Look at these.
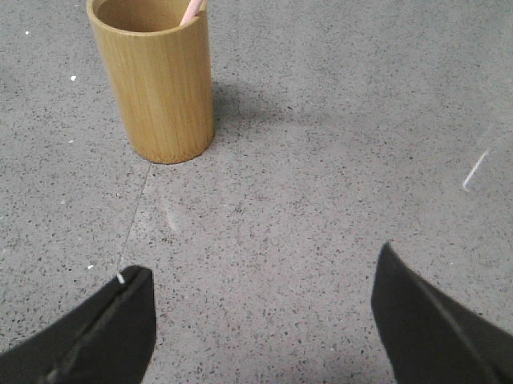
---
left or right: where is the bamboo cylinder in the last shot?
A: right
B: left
B
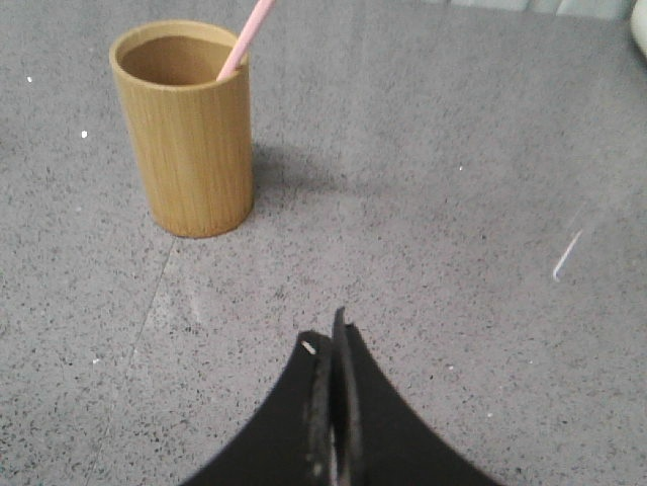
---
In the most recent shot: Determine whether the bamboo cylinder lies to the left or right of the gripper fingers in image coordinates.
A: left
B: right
A
